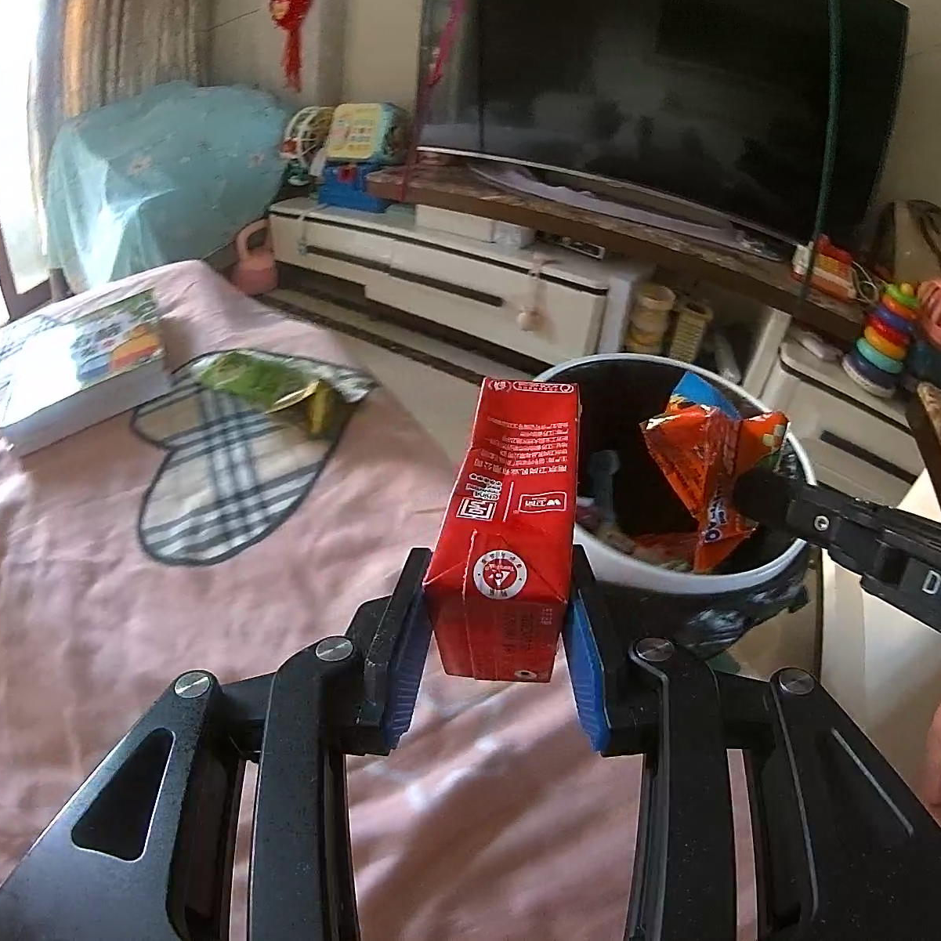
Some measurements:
1. Would turning the camera left reduce the error in centring the book?
yes
2. For the book to come late in a sideways sweep across the picture, which side should the sweep start on, right or left?
right
